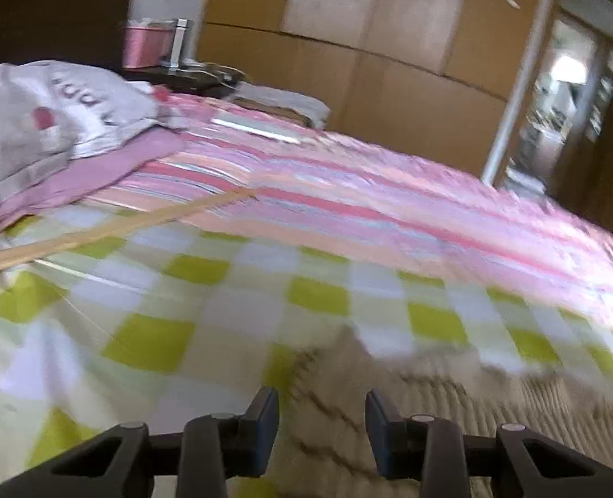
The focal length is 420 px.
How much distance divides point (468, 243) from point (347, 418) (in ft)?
1.53

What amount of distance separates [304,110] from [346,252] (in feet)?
3.06

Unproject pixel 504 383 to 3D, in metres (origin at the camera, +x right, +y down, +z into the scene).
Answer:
(0.156, 0.102, 0.288)

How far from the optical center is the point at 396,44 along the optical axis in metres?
1.89

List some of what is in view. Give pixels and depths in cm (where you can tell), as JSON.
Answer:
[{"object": "bed", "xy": [206, 315], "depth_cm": 29.9}, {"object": "beige knit garment", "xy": [430, 405]}]

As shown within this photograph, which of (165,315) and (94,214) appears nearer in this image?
(165,315)

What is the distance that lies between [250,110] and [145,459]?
45.13 inches

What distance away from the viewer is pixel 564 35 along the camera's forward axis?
343.2 cm

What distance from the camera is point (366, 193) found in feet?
2.30

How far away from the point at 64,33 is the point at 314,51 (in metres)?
1.37

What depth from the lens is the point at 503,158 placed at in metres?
2.39

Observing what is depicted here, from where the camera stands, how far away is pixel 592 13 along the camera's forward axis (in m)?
2.75

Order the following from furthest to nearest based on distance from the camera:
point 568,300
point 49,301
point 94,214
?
point 568,300 > point 94,214 > point 49,301

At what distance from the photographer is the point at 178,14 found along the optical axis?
167.0cm

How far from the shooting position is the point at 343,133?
2.11m

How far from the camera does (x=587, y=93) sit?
342.6 centimetres

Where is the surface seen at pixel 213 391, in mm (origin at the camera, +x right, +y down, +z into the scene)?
(-56, 84, 234)

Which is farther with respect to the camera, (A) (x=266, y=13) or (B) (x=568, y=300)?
(A) (x=266, y=13)
